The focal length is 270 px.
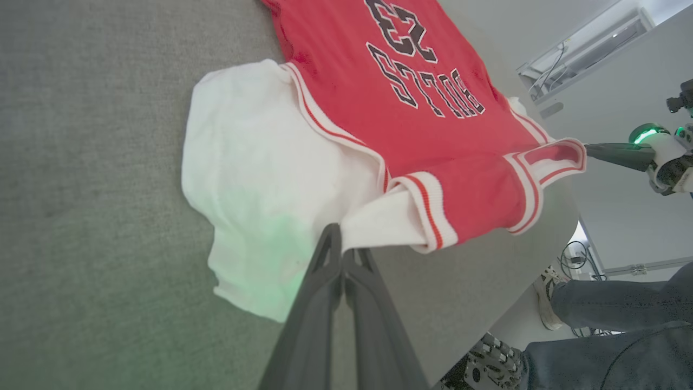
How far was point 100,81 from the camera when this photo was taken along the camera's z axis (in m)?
0.12

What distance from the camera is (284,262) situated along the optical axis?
0.13 metres

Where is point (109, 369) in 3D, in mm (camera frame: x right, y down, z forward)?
(-94, 74, 102)

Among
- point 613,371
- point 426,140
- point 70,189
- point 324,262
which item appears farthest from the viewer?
point 613,371

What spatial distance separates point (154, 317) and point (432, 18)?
41.0 cm

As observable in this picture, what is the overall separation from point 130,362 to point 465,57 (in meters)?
0.43

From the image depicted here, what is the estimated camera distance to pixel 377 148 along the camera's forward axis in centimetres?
18.7

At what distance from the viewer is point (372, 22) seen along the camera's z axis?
256mm

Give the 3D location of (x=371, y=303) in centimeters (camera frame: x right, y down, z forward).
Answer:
(0.7, 2.9, 6.7)

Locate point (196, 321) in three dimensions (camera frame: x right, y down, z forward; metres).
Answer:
(-0.068, 0.062, 0.121)

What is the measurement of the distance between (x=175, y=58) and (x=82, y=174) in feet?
0.25

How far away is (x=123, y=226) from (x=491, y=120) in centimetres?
34.6

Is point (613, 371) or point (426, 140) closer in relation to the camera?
point (426, 140)

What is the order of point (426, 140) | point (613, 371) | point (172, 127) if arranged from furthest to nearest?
point (613, 371) → point (426, 140) → point (172, 127)

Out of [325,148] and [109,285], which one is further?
[325,148]

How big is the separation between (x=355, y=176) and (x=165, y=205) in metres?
0.10

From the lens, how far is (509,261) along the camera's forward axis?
27.0cm

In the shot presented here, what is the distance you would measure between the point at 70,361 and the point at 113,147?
0.290ft

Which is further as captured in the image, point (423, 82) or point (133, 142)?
point (423, 82)

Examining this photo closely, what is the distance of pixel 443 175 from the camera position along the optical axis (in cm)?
13.2

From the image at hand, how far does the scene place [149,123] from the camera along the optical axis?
0.422 feet

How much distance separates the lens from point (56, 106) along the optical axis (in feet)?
0.37

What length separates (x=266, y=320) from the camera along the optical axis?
5.33 inches
